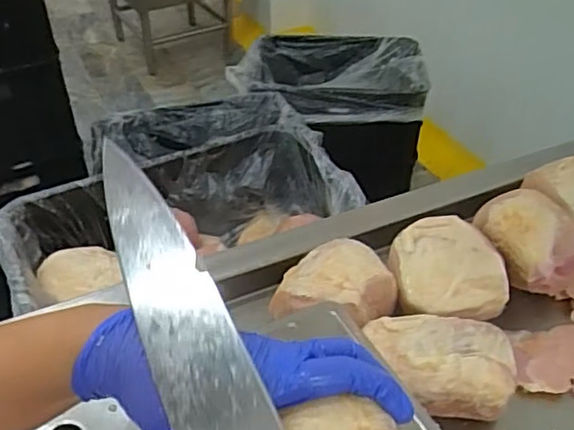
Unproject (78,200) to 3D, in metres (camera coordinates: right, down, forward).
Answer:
(-0.344, -0.023, 1.001)

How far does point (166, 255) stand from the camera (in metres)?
0.297

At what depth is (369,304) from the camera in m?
0.603

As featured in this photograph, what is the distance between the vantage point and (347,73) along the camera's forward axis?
1.887 meters

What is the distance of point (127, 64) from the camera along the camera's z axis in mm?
2805

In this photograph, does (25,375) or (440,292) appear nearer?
(25,375)

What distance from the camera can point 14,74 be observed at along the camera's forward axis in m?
1.306

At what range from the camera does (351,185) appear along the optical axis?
983 mm

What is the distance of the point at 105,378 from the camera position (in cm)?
30.3

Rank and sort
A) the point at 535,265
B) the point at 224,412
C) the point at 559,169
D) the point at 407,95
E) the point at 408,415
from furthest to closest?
the point at 407,95
the point at 559,169
the point at 535,265
the point at 408,415
the point at 224,412

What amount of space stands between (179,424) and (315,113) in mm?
1508

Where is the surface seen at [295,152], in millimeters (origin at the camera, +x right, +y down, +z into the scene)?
(14, -111, 1082)

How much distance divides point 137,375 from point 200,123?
4.576 feet

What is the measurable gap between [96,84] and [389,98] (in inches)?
61.90

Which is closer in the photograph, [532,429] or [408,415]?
[408,415]

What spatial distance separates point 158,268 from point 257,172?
823mm

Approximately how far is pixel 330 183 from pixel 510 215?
1.218 ft

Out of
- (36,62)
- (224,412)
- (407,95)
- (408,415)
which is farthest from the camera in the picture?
(407,95)

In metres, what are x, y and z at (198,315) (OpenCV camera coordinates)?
(-0.042, 0.048, 0.289)

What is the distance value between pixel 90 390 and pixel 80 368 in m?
0.013

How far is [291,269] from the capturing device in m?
0.647

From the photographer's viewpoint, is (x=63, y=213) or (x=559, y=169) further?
(x=63, y=213)

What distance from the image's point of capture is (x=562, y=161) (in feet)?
2.506
